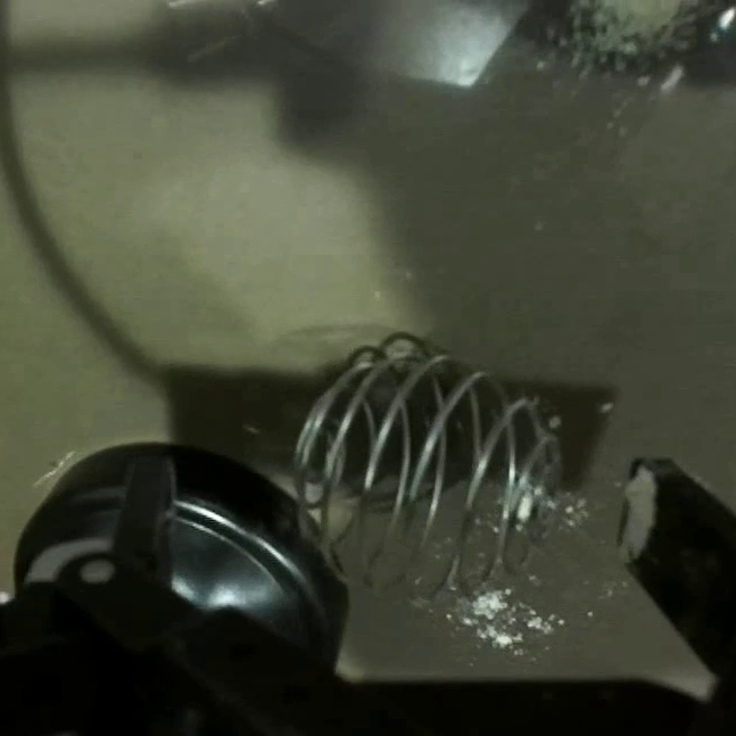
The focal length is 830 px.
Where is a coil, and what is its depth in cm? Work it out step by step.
Location: (427, 453)
Endpoints: (306, 418), (538, 540)
Span in the image = √((538 - 306)² + (540 - 418)²) = 262 px
Real span ≈ 6.7 cm
Distance from the camera = focal length · real span / span in the image = 830 · 6.7 / 262 = 21.2 cm
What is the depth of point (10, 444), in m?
0.24
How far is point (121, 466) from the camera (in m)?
0.21
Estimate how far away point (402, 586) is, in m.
0.23
